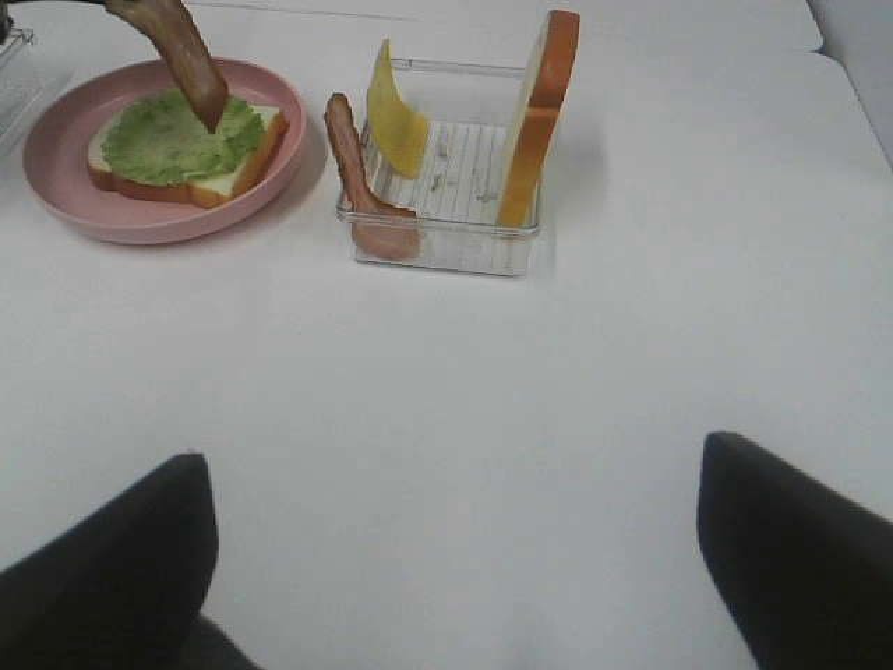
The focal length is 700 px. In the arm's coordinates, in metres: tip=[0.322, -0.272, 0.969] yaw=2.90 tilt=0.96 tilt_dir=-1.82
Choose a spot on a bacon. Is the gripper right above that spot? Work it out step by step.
Bacon: pixel (395, 243)
Going straight down, the gripper lands: below the image
Gap right in the image ≈ -0.023 m
Gap up in the image ≈ 0.256 m
Image right, in the arm's axes = (cos(yaw), sin(yaw)) = (cos(2.90), sin(2.90)) = (-0.971, 0.239)
Image up, in the arm's axes = (-sin(yaw), cos(yaw)) = (-0.239, -0.971)
Move = gap right · image right + gap up · image up = -0.023 · (-0.971, 0.239) + 0.256 · (-0.239, -0.971) = (-0.039, -0.254) m
Target = tip + move = (0.322, -0.272) + (-0.039, -0.254) = (0.283, -0.526) m
Distance to move = √((-0.039)² + (-0.254)²) = 0.257 m
Lined up (within 0.02 m)? 0.257 ≥ 0.02, so no
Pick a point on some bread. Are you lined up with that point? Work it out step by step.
Bread: pixel (547, 76)
Going straight down, the gripper lands: below the image
Gap right in the image ≈ 0.068 m
Gap up in the image ≈ 0.305 m
Image right, in the arm's axes = (cos(yaw), sin(yaw)) = (cos(2.90), sin(2.90)) = (-0.971, 0.239)
Image up, in the arm's axes = (-sin(yaw), cos(yaw)) = (-0.239, -0.971)
Move = gap right · image right + gap up · image up = 0.068 · (-0.971, 0.239) + 0.305 · (-0.239, -0.971) = (-0.139, -0.280) m
Target = tip + move = (0.322, -0.272) + (-0.139, -0.280) = (0.183, -0.552) m
Distance to move = √((-0.139)² + (-0.280)²) = 0.313 m
Lined up (within 0.02 m)? 0.313 ≥ 0.02, so no
